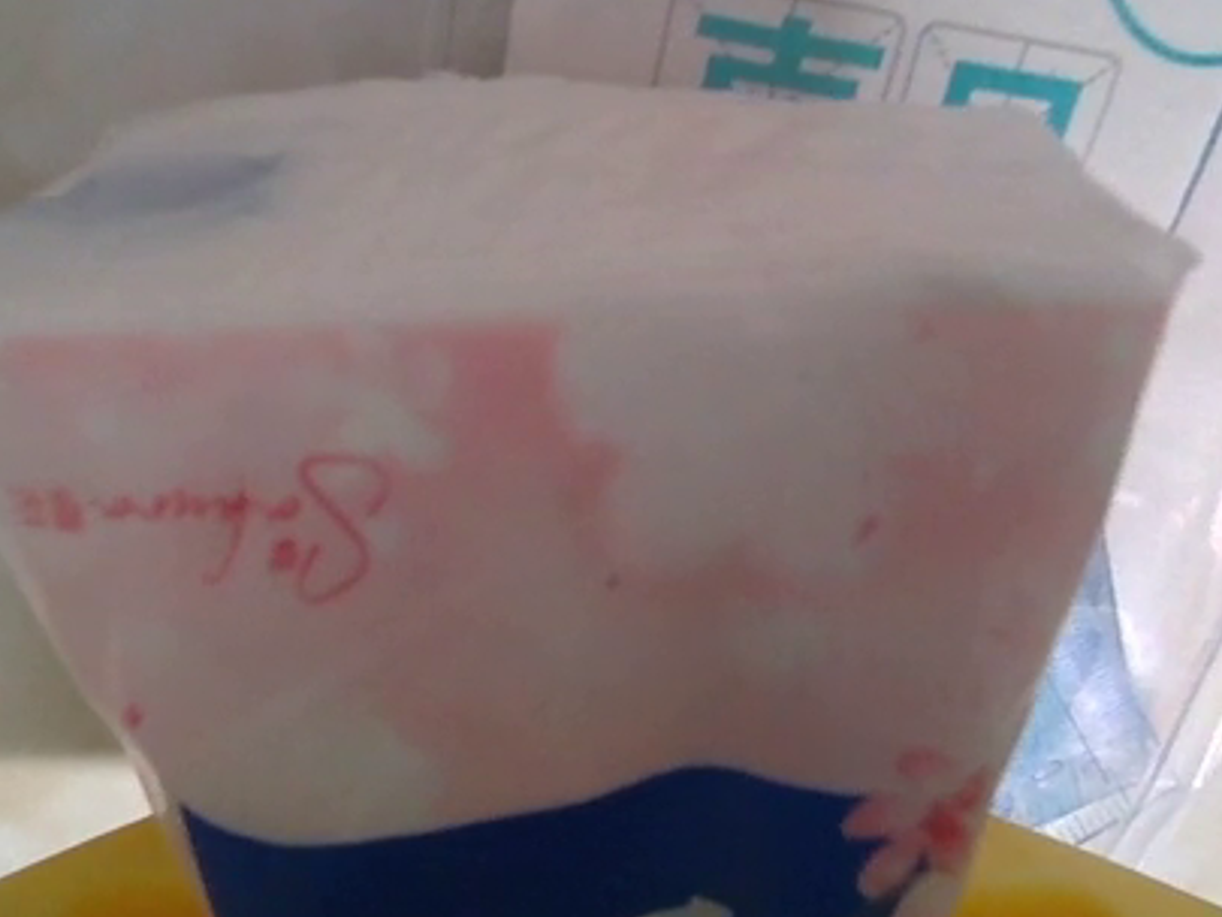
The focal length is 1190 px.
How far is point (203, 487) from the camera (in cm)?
4.8
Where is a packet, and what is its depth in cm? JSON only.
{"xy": [544, 496], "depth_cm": 4.8}
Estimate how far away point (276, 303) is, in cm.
4.6
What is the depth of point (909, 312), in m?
0.046
